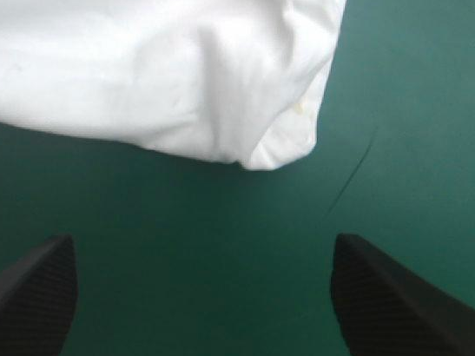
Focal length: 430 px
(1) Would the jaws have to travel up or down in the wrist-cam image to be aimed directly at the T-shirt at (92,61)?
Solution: Up
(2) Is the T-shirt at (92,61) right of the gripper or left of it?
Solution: Left
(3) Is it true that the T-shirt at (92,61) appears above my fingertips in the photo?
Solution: Yep
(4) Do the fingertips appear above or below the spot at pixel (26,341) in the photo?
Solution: Above
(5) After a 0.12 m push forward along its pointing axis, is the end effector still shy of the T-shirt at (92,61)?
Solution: Nope
